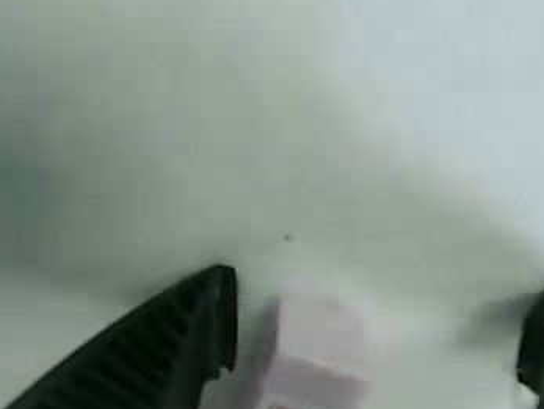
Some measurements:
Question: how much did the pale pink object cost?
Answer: can't tell its price from the photo.

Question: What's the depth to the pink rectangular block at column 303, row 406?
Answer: 122 mm.

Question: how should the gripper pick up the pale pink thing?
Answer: center it between the fingers, then close gently

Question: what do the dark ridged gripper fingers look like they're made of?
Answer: black plastic or rubber

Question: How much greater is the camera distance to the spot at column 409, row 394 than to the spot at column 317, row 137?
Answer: 26 mm.

